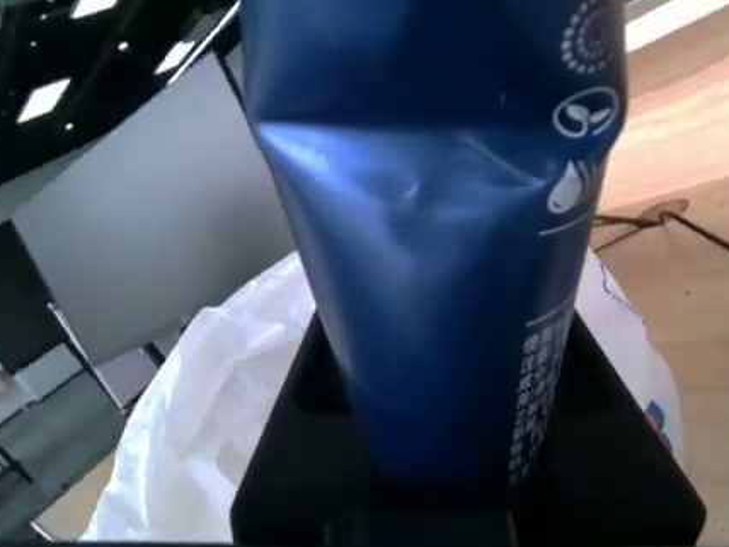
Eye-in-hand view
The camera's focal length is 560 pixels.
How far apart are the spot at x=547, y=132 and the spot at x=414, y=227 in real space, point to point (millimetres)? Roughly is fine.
15 millimeters
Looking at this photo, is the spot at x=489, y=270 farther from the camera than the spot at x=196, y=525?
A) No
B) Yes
A
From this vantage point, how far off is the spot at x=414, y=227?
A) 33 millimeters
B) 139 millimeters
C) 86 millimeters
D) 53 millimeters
D
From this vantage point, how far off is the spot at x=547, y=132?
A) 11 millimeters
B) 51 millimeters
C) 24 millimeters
B
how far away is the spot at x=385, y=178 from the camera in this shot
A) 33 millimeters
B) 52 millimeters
B
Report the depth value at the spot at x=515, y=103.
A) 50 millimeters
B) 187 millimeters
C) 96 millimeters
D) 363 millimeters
A
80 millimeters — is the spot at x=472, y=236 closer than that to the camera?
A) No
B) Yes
B
